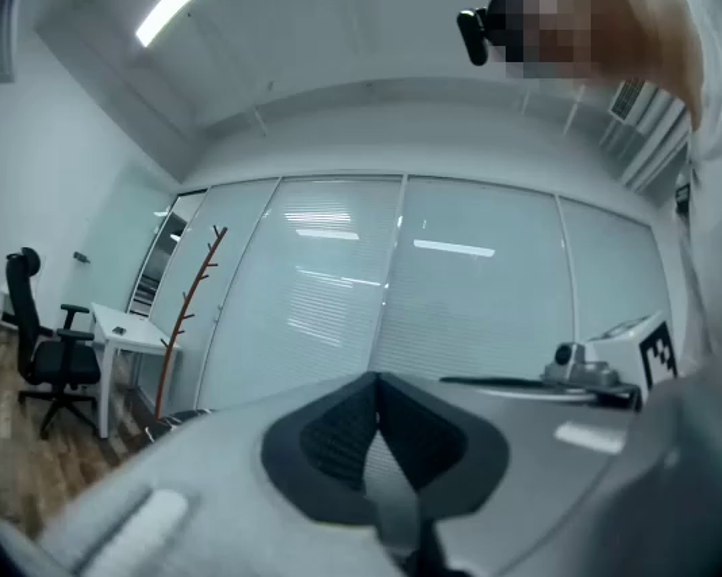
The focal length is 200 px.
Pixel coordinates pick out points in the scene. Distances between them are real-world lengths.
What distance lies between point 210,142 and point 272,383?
3.572m

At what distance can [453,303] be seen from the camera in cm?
102.0

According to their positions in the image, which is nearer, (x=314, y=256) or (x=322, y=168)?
(x=314, y=256)

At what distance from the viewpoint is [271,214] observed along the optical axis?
4.881ft

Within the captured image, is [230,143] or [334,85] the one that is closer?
[334,85]

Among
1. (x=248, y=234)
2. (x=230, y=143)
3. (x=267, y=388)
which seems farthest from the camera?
(x=230, y=143)

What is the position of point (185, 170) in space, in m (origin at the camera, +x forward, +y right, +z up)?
(2.139, -2.548, 1.650)

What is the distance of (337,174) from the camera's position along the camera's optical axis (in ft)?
4.713

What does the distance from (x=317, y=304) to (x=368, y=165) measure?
3.600 feet

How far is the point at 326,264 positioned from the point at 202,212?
1691 millimetres

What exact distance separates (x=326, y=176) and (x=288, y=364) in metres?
1.383

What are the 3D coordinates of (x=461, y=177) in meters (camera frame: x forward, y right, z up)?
(1.197, 0.694, 0.758)

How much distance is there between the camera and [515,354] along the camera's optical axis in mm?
866

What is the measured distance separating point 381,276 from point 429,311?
326mm

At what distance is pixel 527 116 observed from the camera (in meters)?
1.223

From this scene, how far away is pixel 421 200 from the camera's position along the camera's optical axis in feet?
4.058

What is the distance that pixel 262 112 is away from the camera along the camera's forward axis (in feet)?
6.248

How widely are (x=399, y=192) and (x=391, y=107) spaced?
1.174 metres

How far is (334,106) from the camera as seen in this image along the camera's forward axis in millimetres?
1759

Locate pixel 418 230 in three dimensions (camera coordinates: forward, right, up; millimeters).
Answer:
(1183, 351, 354)

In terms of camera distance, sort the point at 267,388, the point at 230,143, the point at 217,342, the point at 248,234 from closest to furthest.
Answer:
the point at 267,388 → the point at 217,342 → the point at 248,234 → the point at 230,143

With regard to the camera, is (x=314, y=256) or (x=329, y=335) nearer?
(x=329, y=335)

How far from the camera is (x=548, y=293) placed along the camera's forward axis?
2.950 feet
